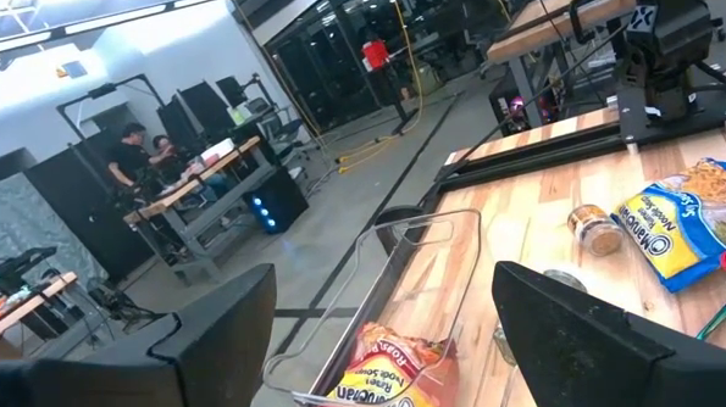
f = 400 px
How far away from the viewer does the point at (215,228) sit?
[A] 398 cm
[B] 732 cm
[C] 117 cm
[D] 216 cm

A

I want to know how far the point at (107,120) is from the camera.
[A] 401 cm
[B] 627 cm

A

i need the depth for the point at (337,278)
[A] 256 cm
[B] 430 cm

A

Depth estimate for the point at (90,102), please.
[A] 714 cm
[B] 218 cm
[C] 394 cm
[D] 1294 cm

C

